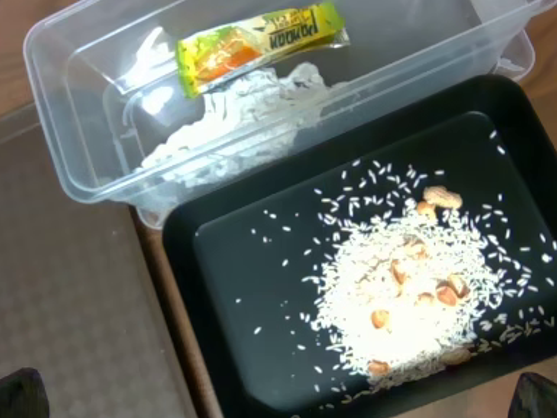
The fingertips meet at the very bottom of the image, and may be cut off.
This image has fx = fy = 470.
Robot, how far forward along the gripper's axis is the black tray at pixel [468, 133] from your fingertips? 28.5 centimetres
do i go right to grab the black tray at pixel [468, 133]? yep
